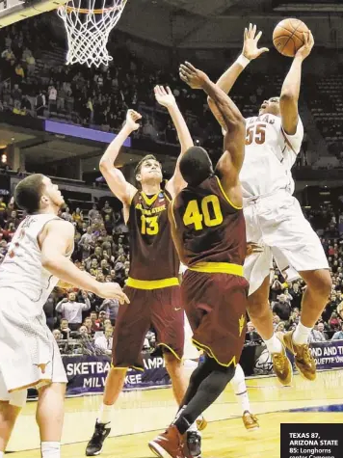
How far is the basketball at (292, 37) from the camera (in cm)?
536.7
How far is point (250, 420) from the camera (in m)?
6.215
